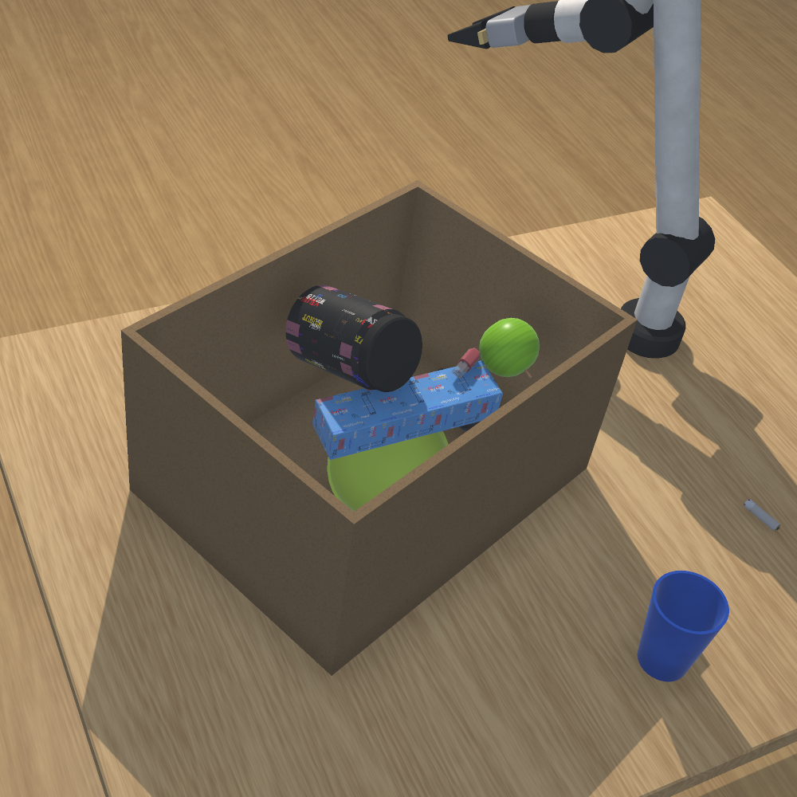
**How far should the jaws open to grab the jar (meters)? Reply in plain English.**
About 0.080m across.

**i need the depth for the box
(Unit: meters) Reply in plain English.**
It's roughly 1.171m from the lens.

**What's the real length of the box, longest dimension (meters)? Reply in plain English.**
Approximately 0.190m.

